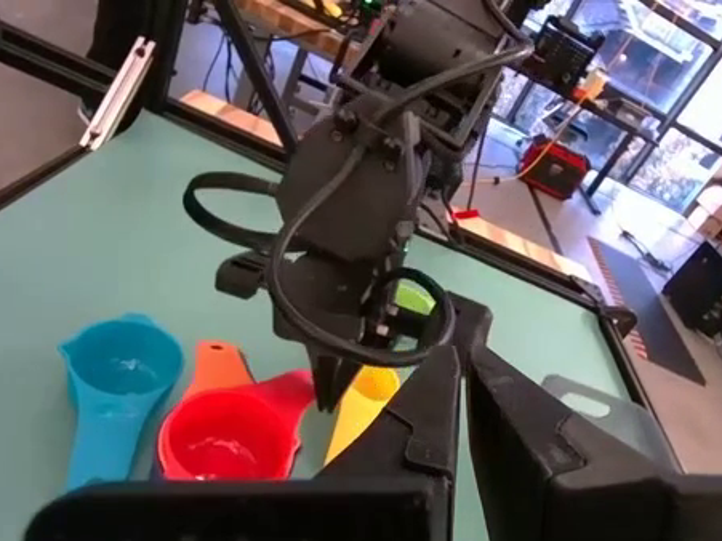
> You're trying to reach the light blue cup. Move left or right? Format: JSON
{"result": "left"}
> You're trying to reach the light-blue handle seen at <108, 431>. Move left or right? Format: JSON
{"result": "left"}
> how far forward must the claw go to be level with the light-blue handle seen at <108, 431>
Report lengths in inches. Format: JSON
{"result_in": 6.6}
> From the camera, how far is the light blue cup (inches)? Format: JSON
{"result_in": 15.0}
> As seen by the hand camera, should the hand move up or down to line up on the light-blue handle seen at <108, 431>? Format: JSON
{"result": "down"}
